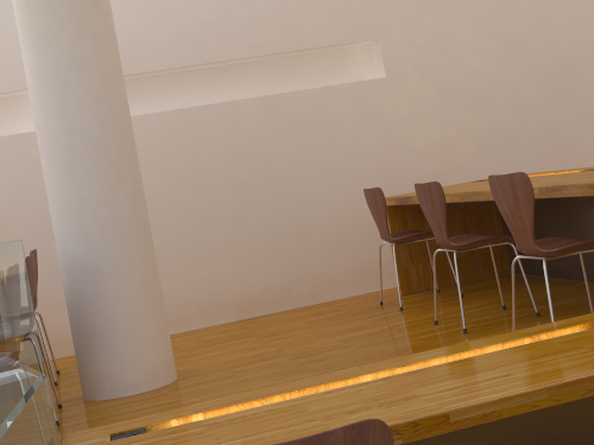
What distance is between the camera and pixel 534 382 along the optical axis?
2.48m

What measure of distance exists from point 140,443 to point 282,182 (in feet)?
13.9

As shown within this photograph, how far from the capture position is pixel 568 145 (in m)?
7.18

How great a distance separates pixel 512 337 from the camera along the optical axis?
3.10 metres

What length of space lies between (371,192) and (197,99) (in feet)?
5.22

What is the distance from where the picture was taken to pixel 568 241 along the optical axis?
410cm

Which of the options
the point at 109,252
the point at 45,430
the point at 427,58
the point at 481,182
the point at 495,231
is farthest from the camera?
the point at 427,58

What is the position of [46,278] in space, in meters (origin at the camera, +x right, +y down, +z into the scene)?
(-1.51, 0.33, 6.53)

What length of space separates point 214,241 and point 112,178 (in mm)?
2030

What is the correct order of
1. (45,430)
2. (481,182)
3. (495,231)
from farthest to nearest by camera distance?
(495,231) → (481,182) → (45,430)

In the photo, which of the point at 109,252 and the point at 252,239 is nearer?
the point at 109,252

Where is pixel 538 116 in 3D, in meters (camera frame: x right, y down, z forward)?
(1.66, -0.73, 7.14)

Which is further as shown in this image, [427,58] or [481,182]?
[427,58]

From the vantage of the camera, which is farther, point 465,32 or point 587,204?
point 465,32

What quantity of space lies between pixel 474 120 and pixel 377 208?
150cm

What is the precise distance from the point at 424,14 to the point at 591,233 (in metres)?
2.27

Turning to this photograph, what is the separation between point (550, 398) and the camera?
2420 mm

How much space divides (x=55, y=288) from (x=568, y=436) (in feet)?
13.3

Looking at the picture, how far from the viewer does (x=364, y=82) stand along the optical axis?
272 inches

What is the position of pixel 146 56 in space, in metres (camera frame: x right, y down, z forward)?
(-0.94, -1.04, 6.63)

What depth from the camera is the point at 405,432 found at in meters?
2.35

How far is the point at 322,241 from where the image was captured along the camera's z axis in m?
6.85

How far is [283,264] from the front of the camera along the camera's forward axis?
6806 mm
